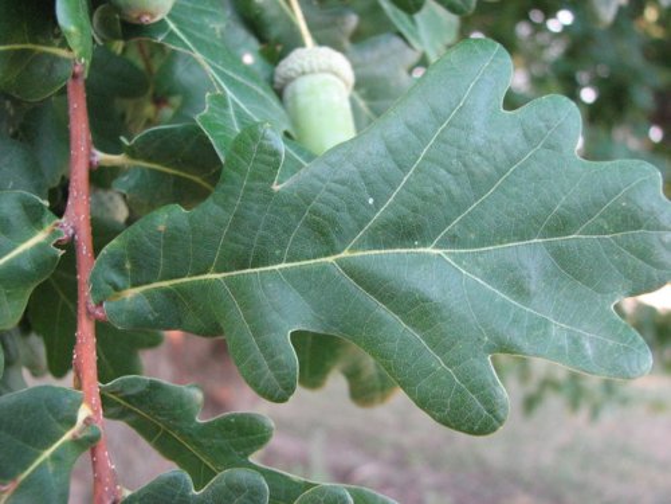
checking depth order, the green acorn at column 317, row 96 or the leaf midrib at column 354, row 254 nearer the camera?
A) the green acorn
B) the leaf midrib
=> B
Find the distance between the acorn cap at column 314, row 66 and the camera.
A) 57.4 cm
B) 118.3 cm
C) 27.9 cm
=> C
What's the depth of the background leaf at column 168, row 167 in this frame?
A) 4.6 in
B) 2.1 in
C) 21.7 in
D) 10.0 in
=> D
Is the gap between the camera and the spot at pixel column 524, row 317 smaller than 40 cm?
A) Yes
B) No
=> A
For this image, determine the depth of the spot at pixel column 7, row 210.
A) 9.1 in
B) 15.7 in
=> A
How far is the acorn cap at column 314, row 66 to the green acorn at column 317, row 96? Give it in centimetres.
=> 0.9 cm
